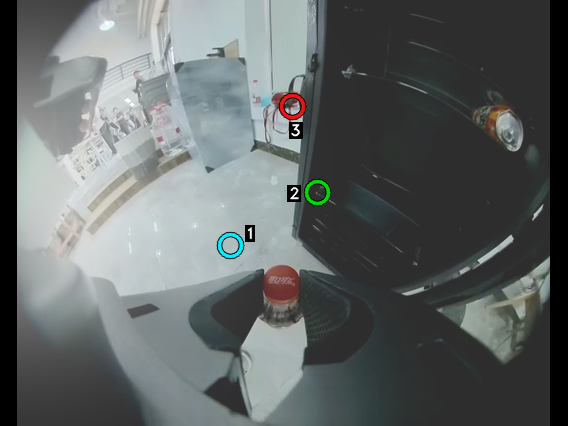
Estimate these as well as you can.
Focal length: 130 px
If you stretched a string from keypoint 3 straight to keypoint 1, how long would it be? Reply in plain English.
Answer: It's about 89.6 centimeters.
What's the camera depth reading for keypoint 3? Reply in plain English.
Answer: That's 67.9 centimeters.
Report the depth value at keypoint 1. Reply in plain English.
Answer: It's roughly 51.4 centimeters from the lens.
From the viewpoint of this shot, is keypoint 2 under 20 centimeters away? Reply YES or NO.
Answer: NO.
